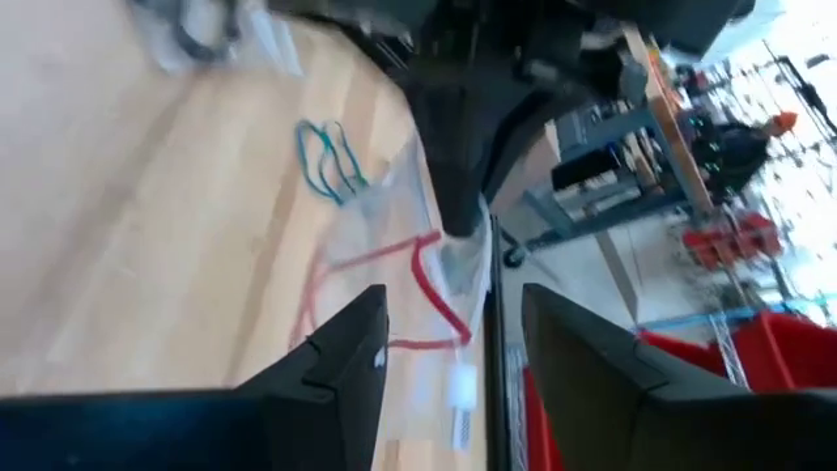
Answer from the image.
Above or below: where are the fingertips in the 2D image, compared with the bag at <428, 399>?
Above.

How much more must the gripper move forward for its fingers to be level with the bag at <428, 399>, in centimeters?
Approx. 24.5 centimeters.

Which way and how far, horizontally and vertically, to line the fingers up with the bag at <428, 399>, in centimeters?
0.0 centimeters left; 25.1 centimeters down.

